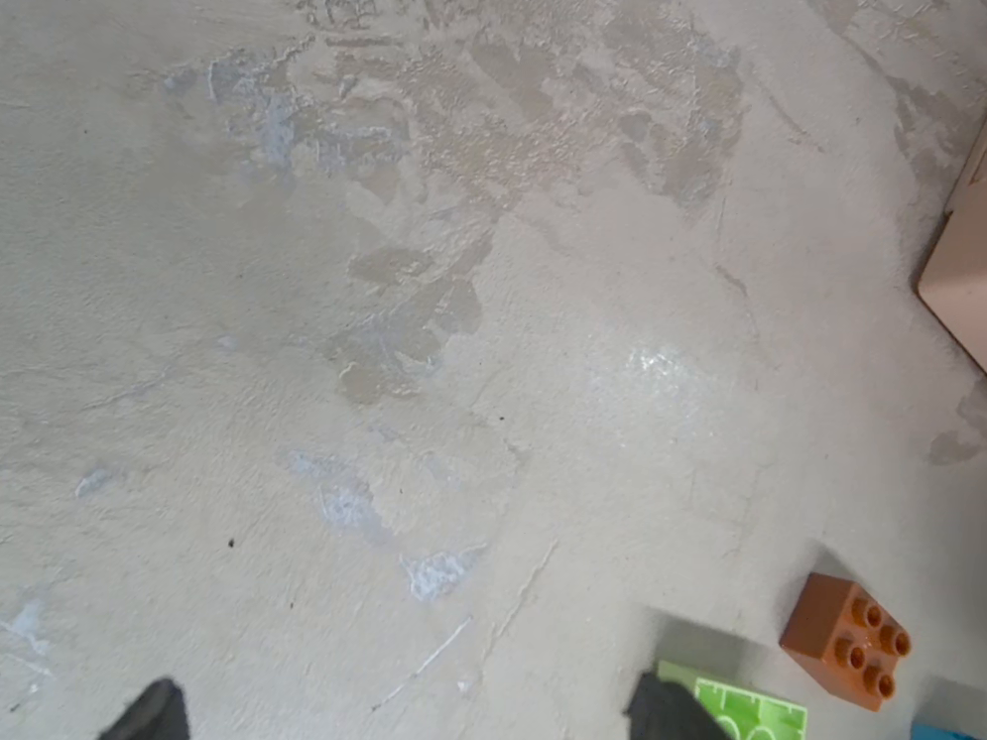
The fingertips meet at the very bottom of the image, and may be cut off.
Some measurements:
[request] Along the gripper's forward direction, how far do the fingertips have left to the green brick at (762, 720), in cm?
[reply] 8.0 centimeters.
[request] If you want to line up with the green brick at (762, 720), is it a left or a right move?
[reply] Right.
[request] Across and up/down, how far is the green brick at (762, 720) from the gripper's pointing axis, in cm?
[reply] Right: 11.2 centimeters, down: 11.7 centimeters.
